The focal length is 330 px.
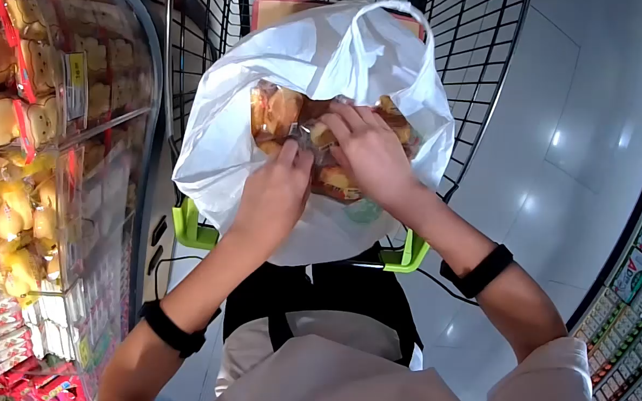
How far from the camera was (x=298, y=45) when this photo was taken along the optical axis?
358 mm

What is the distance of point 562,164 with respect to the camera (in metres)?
1.449

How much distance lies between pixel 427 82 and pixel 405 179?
0.348 ft

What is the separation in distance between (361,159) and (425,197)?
0.257ft

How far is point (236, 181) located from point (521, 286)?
0.331 meters

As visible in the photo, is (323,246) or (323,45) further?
(323,246)

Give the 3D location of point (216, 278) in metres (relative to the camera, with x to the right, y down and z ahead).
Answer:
(-0.099, 0.076, 0.302)

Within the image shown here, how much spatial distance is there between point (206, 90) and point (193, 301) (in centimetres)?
23.8

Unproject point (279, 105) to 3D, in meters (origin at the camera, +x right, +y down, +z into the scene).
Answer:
(-0.057, -0.132, 0.449)

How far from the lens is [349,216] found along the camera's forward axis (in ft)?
1.507

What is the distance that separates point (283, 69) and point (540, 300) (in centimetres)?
35.7

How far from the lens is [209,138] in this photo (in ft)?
1.294

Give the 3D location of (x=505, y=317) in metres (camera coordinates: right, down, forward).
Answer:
(0.182, 0.114, 0.274)

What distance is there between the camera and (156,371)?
0.847ft

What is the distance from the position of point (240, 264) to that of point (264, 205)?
0.063 m

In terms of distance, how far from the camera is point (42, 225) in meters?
0.307

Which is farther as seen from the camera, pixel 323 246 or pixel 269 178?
pixel 323 246

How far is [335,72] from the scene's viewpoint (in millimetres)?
338

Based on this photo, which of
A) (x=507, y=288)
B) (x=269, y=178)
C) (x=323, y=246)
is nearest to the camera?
(x=507, y=288)

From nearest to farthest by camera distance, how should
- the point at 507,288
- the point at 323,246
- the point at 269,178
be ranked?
the point at 507,288 < the point at 269,178 < the point at 323,246

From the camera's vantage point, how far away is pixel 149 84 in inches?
20.68

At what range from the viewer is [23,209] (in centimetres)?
27.5
